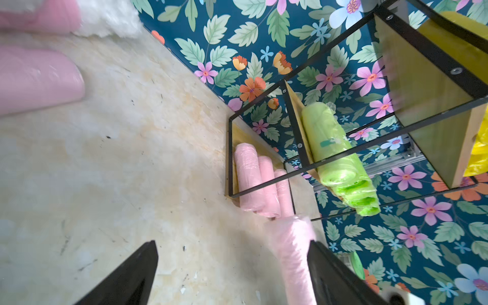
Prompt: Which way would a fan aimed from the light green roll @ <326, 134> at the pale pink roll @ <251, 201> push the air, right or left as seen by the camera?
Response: Left.

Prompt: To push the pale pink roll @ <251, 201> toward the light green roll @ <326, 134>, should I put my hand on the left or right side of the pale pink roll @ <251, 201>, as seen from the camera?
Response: Left.

